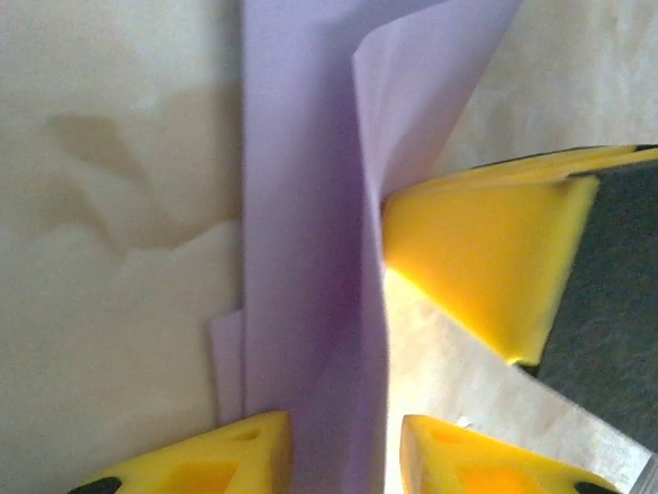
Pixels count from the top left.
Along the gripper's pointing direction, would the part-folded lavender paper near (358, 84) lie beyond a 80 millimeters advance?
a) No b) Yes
a
